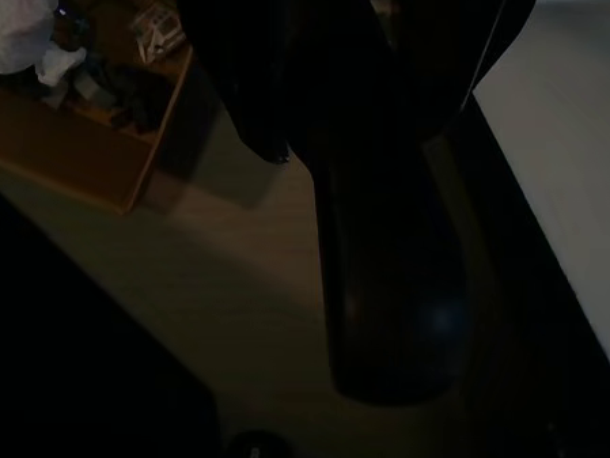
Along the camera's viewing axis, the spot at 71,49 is 0.653 m out.
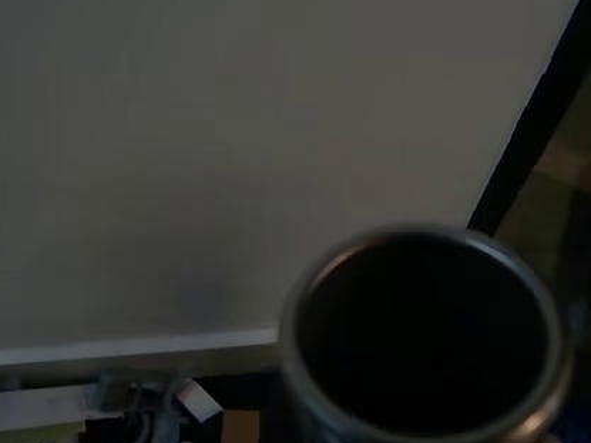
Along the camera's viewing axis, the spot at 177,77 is 0.342 m out.
